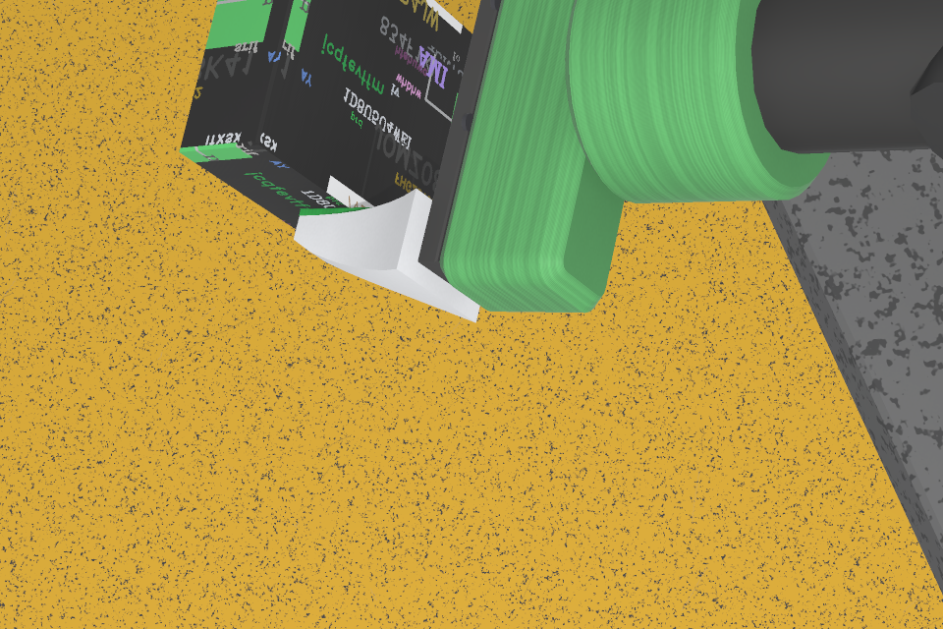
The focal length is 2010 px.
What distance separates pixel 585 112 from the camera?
467 mm

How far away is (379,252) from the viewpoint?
0.502 m

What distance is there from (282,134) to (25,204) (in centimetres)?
87.4

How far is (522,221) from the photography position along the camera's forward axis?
47.7 cm

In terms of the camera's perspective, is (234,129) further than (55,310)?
No

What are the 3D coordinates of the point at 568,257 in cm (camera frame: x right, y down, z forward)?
(2.3, -1.4, 47.3)

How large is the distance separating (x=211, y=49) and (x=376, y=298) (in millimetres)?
806

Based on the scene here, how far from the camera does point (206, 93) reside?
514 millimetres

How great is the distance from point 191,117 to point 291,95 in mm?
27

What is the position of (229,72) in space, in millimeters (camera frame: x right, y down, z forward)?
(-62, -62, 513)

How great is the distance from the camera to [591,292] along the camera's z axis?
1.583 ft

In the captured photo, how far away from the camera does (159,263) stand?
133.1 centimetres

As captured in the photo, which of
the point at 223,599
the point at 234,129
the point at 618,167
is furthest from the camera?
the point at 223,599

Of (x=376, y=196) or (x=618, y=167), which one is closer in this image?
(x=618, y=167)

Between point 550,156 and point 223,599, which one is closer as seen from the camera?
point 550,156

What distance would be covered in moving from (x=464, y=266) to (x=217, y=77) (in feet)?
0.283

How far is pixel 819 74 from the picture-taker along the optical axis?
44.4 cm

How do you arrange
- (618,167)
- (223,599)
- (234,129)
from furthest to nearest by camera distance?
(223,599) > (234,129) > (618,167)

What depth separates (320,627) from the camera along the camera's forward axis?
4.175 ft

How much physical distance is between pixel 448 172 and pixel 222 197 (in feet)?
2.817

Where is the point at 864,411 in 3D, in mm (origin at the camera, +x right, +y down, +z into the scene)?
(123, 30, 630)

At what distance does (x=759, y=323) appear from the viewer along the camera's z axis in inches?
51.77

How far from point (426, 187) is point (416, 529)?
74.9 cm
